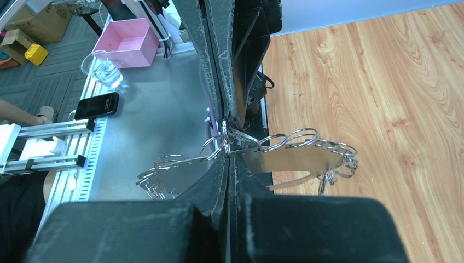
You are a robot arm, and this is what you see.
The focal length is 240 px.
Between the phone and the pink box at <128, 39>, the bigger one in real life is the pink box.
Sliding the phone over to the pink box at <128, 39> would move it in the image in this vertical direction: up.
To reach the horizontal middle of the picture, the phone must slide right.
